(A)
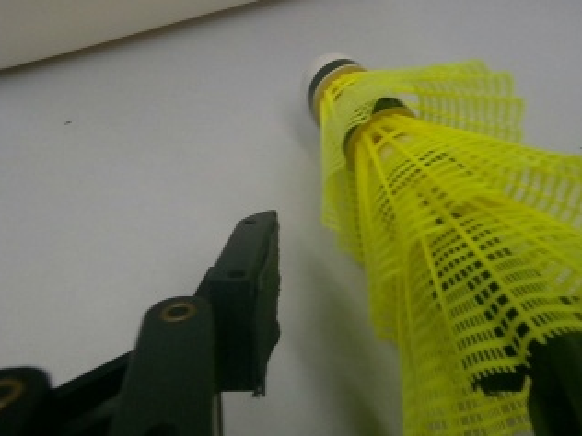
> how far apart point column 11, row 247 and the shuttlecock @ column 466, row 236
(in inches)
5.5in or so.
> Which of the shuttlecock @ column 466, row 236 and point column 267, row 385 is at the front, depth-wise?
The shuttlecock @ column 466, row 236, by the look of it.
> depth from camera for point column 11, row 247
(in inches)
Point column 11, row 247 sits about 5.4in away.
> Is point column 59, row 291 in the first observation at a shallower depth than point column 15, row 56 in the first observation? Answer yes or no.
yes
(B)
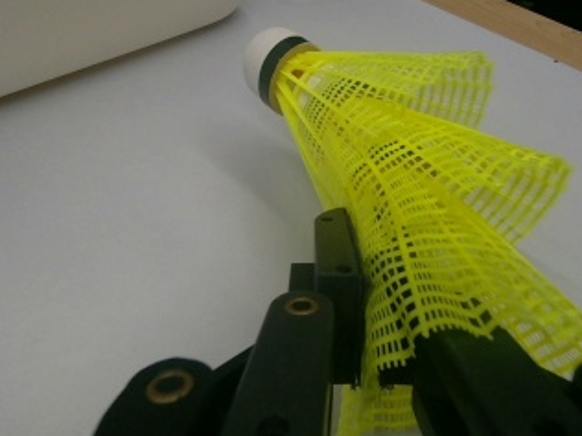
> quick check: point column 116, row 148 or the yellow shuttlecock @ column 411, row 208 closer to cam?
The yellow shuttlecock @ column 411, row 208, I think.
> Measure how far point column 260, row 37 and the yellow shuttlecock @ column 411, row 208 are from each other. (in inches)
2.9in or so.
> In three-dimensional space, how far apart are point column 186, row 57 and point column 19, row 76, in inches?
The distance is about 2.8in.
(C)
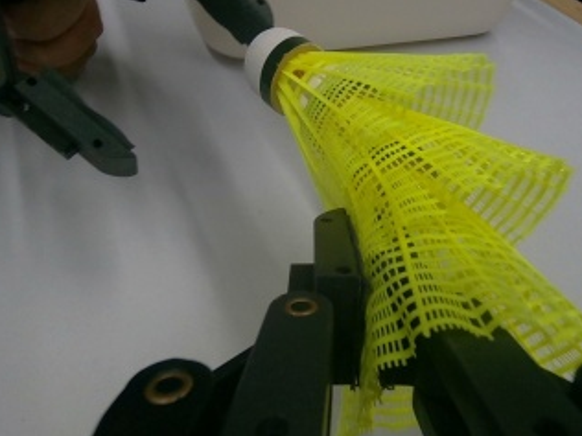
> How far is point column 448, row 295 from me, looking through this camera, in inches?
Roughly 2.8in from the viewpoint.
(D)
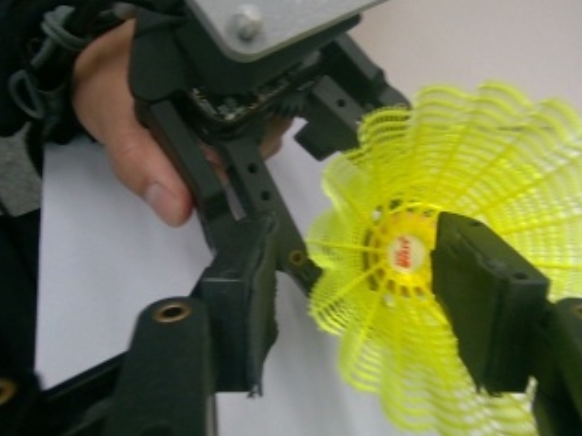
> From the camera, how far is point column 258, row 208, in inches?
5.3in from the camera.
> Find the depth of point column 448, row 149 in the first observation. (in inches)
The depth is 3.4in.
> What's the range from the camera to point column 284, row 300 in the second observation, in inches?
Depth: 2.8in.
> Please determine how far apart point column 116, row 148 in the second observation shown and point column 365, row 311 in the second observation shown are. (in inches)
Roughly 5.1in in a straight line.
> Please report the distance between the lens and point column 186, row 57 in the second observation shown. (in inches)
That's 8.1in.
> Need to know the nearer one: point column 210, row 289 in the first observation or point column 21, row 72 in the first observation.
Point column 210, row 289 in the first observation.
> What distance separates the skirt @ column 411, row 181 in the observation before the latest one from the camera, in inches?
3.5in, roughly.
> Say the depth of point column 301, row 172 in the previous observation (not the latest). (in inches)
The camera is 8.1in from point column 301, row 172 in the previous observation (not the latest).
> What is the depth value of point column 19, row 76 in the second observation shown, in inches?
I'd estimate 6.7in.
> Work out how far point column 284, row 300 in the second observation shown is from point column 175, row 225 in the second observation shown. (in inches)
Somewhere around 3.3in.
